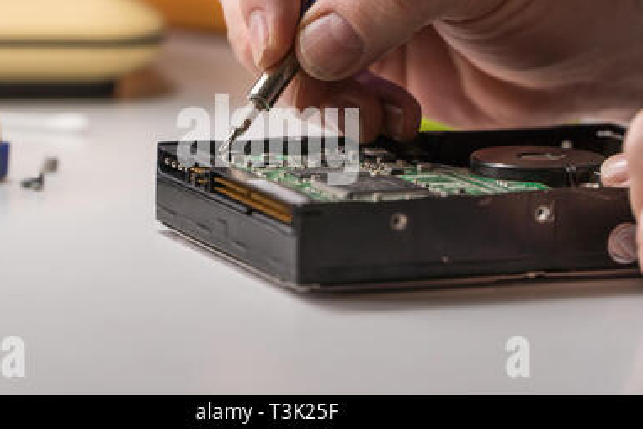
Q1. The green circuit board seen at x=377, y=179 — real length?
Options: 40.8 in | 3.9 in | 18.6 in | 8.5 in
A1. 3.9 in

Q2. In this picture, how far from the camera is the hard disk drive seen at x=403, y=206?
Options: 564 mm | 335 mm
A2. 564 mm

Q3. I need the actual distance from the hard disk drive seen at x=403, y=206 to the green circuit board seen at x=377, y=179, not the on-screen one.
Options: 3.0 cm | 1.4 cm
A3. 3.0 cm

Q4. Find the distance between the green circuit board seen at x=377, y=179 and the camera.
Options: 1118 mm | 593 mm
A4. 593 mm

